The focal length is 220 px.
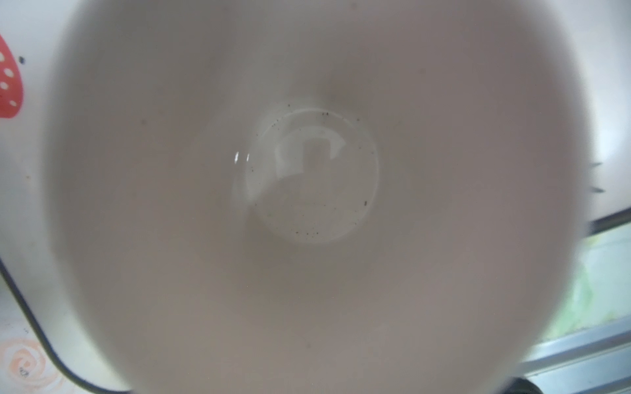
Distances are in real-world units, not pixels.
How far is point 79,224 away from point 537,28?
100 millimetres

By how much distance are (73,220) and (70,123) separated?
0.060ft

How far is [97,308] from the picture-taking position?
42mm

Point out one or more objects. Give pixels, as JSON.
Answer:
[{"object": "sixth cup", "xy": [314, 177]}]

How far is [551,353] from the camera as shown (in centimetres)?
13.4

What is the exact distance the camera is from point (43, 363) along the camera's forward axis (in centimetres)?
15.3

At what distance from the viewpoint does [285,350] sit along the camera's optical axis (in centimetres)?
6.8

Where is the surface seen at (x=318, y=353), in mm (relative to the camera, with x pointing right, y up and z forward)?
(3, -45, 65)

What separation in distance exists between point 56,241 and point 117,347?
0.022 meters

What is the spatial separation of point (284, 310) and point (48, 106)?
0.069m

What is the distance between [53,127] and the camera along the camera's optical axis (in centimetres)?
4.3

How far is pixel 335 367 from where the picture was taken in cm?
6.2

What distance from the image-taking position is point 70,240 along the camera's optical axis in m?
0.042

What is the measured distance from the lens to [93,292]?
0.139ft

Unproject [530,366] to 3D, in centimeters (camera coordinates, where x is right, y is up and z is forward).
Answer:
(13.8, -10.2, 13.7)
